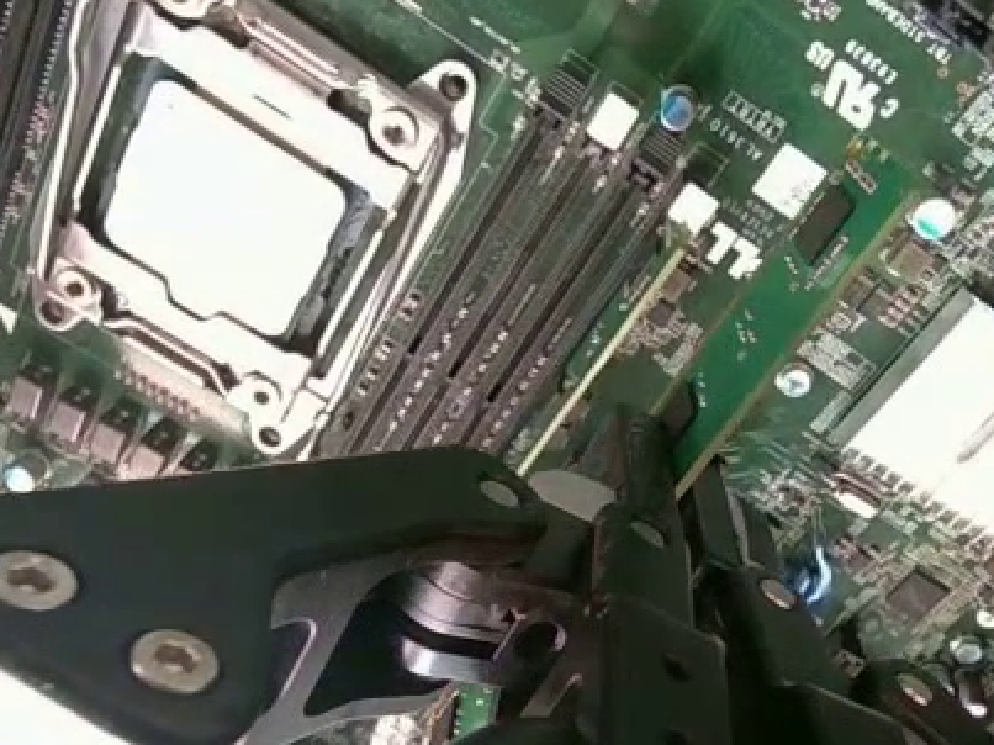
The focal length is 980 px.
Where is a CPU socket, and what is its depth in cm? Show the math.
Location: (250, 191)
Edge pixels: (61, 129), (408, 277)
Size in pixels = sqrt((408 - 61)^2 + (277 - 129)^2) = 377 px
Actual size: about 7.7 cm
Distance = focal length * actual size / size in pixels = 980 * 7.7 / 377 = 20.0 cm
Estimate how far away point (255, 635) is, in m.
0.080
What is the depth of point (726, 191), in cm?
19.7
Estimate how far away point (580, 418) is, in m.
0.227
